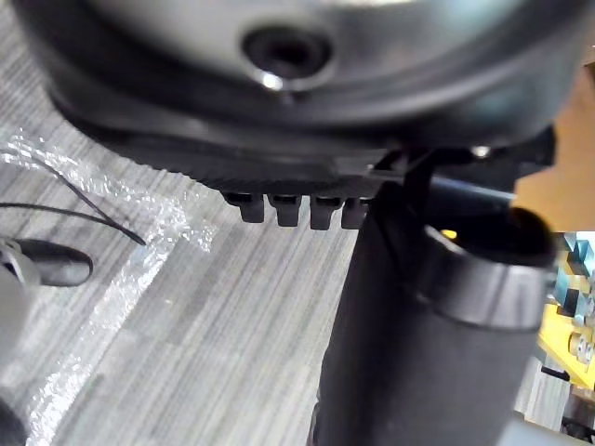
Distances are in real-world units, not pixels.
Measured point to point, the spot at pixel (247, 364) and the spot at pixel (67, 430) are 353 millimeters apart.
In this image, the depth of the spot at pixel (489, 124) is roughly 50 millimeters.
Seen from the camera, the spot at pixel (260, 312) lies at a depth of 694 millimeters.
